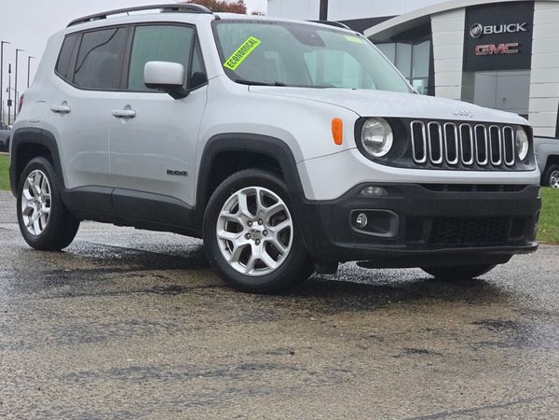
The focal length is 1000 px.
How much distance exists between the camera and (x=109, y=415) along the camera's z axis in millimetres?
3613

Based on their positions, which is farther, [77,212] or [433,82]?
[433,82]

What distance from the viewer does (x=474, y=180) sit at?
20.3ft

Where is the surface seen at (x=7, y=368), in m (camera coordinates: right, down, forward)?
(-1.14, 0.67, 4.23)

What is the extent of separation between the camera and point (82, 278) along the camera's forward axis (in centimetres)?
677

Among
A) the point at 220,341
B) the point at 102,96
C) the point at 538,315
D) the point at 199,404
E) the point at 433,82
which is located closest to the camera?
the point at 199,404

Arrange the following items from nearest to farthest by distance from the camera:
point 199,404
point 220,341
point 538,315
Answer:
point 199,404 → point 220,341 → point 538,315

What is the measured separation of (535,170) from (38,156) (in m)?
4.17

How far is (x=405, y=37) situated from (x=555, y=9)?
9.06 m

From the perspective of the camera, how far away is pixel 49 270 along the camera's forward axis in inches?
281

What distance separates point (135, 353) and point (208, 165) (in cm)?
226

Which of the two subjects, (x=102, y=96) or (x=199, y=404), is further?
(x=102, y=96)

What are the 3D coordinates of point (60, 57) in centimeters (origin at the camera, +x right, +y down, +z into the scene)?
(-186, -129, 848)

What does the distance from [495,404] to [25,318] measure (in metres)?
2.60

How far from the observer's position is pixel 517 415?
3.76 meters

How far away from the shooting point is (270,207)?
623 cm

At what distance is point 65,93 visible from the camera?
810 cm

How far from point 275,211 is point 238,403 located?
2.53 m

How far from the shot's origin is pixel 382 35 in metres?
47.2

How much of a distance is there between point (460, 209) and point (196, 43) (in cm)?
231

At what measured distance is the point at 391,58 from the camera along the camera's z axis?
47967mm

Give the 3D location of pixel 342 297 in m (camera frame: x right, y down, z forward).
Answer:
(0.40, 0.56, 6.41)

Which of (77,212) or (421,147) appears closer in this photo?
(421,147)
